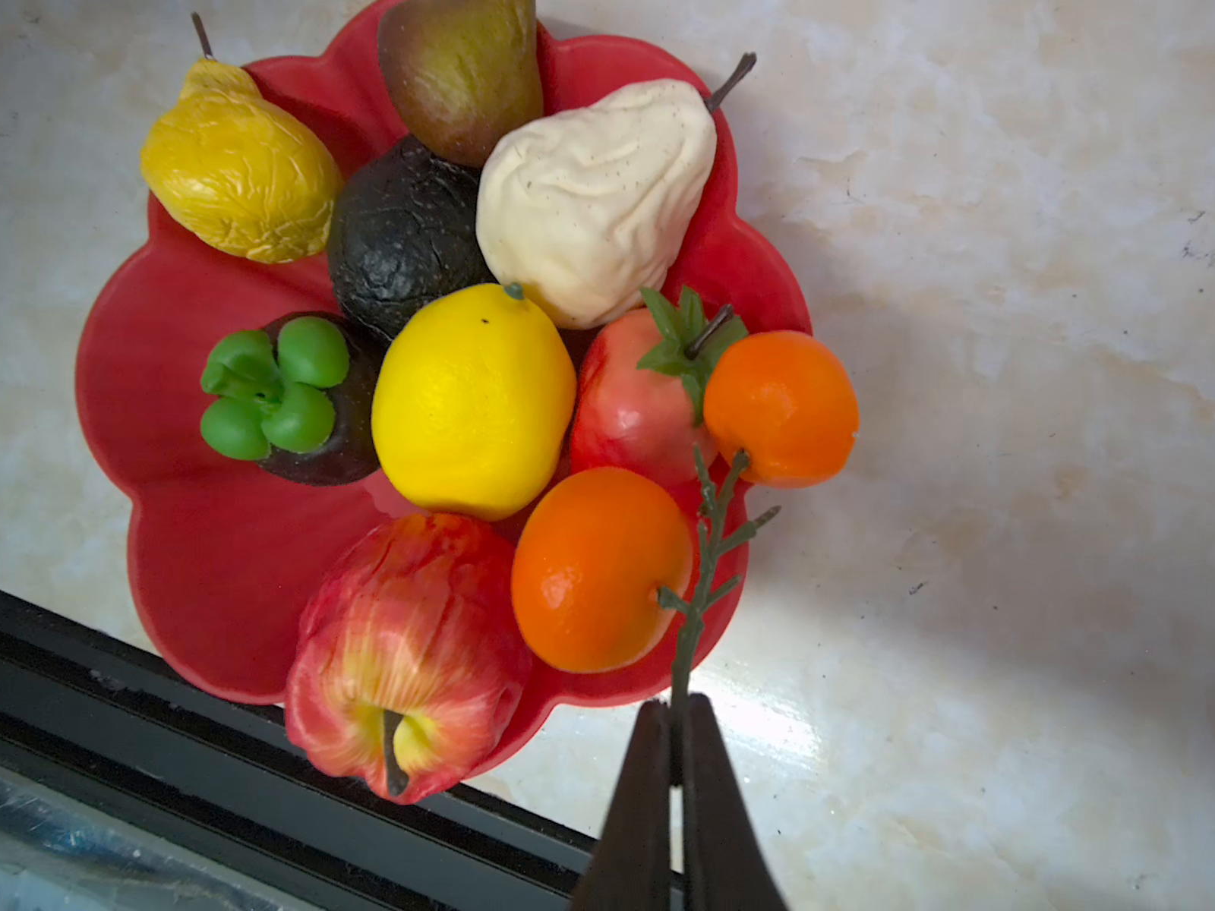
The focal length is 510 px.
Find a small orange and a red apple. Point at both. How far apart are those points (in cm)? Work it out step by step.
Small orange: pixel (616, 618), depth ≈ 11.9 cm
Red apple: pixel (414, 662), depth ≈ 12.8 cm
Offset across the image ≈ 5.3 cm
Depth offset = 12.8 − 11.9 = 0.9 cm
Straight-line distance = √(offset across the image² + depth offset²) = √(5.3² + 0.9²) = 5.4 cm
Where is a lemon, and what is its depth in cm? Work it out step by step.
Pixel: (475, 384)
Opposite edges: (453, 511), (495, 285)
Apparent span = √((495 − 453)² + (511 − 285)²) = 230 px
True span ≈ 7.2 cm
Distance from the camera = focal length × true span ÷ apparent span = 510 × 7.2 ÷ 230 = 16.0 cm
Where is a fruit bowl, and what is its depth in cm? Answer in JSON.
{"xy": [237, 539], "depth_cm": 19.5}
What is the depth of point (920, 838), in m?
0.205
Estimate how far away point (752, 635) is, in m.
0.214
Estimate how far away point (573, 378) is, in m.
0.178
